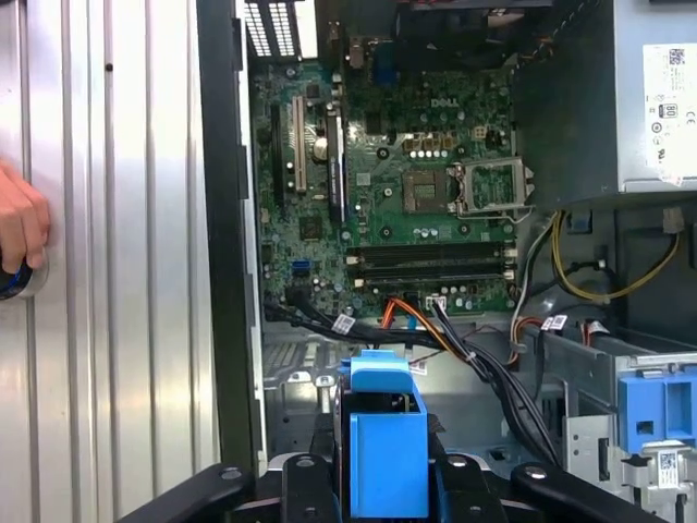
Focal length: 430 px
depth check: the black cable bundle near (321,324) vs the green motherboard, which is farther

The green motherboard

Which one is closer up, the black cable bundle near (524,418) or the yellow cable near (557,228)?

The black cable bundle

